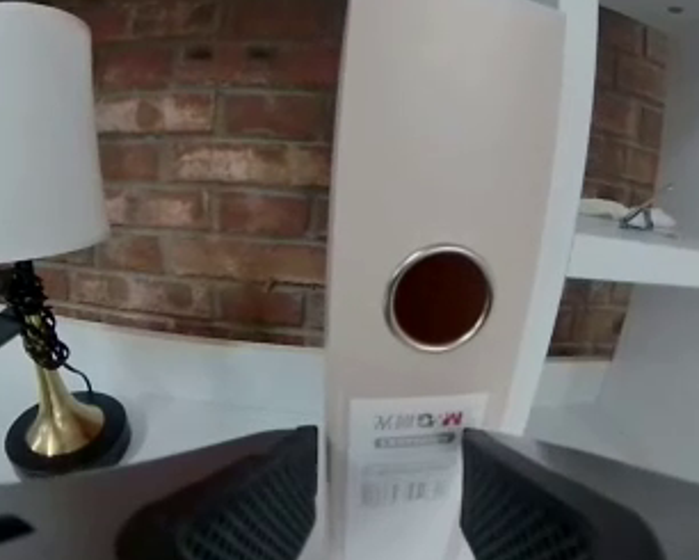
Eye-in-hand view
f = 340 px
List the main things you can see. File binder, table lamp, white shelves, brick wall, gripper fingers
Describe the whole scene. A pale file binder stands upright on a white shelf, right in front of the gripper's two dark fingers. A lamp with a white shade and a gold-coloured stem is on the left. Behind them is a red-brown brick wall, and there is more white shelving on the right.
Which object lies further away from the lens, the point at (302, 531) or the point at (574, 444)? The more distant is the point at (574, 444).
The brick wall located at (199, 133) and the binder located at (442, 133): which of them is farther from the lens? That would be the brick wall.
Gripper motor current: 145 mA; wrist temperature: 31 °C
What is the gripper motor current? The gripper motor current is 145 mA.
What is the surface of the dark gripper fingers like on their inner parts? Ridged
